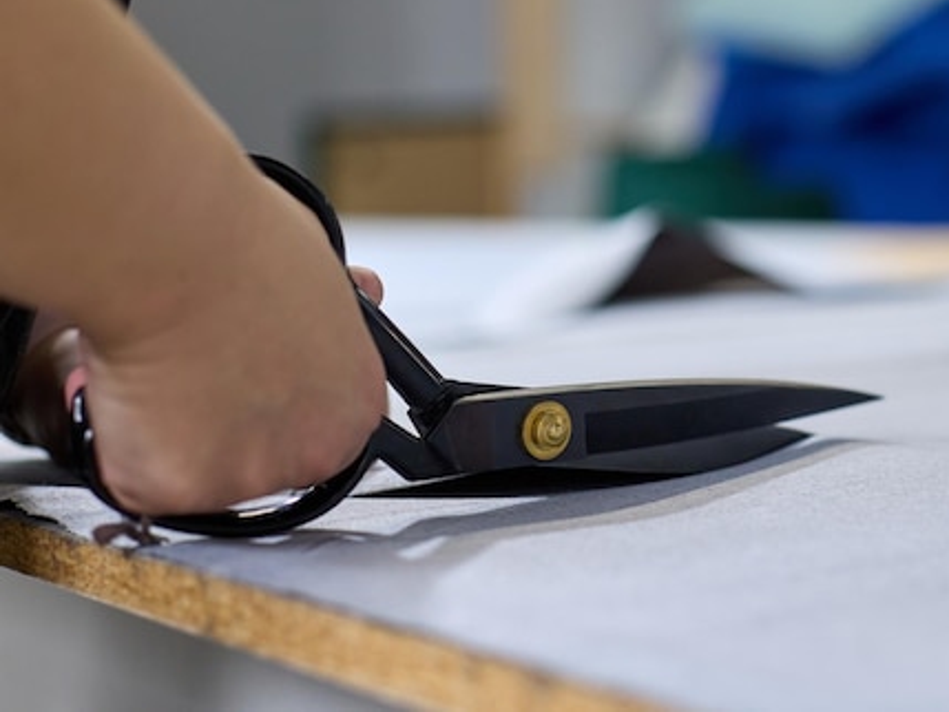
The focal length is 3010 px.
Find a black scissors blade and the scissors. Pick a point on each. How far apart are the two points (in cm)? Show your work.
Black scissors blade: pixel (611, 419), depth ≈ 88.5 cm
Scissors: pixel (503, 416), depth ≈ 87.0 cm
Gap in the image plane ≈ 3.1 cm
Depth gap = 88.5 − 87.0 = 1.5 cm
Straight-line distance = √(gap in the image plane² + depth gap²) = √(3.1² + 1.5²) = 3.4 cm
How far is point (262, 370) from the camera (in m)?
0.82
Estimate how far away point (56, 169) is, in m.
0.79
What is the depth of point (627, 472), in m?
0.89
